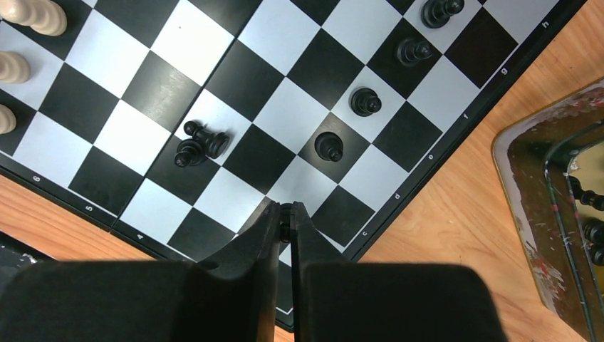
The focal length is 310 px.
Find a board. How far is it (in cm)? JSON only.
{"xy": [252, 67], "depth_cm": 16.5}
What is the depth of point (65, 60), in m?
0.16
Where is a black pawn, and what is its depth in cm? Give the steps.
Position in the image: (327, 142)
Edges: (315, 147), (342, 147)
Span in the image = 342 - 315 = 27 px
Actual span ≈ 1.6 cm
Depth = focal length * actual span / span in the image = 310 * 1.6 / 27 = 18.4 cm
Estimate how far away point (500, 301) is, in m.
0.25
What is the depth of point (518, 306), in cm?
24.9
